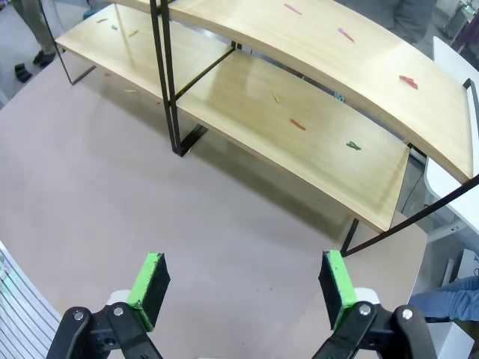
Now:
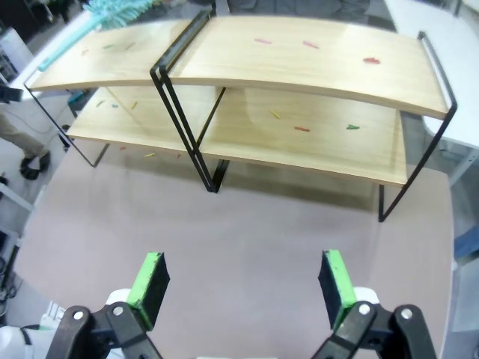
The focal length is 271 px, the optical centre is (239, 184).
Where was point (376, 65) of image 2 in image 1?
[411, 88]
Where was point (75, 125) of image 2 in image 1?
[68, 34]
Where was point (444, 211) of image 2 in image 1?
[409, 271]
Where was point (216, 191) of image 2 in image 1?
[181, 155]
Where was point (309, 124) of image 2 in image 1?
[307, 122]
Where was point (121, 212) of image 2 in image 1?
[78, 141]
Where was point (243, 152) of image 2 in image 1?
[222, 124]
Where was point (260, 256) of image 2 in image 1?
[199, 242]
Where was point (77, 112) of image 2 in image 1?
hidden
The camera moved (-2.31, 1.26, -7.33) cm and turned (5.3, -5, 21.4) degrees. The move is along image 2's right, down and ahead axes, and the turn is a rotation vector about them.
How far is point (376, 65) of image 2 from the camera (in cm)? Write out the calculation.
Same point in image 1: (411, 88)
Lens distortion: too large to triangulate
Estimated depth ≈ 32.1 cm
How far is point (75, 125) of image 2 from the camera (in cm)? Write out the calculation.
Same point in image 1: (68, 34)
Lens distortion: too large to triangulate
Estimated depth ≈ 63.5 cm
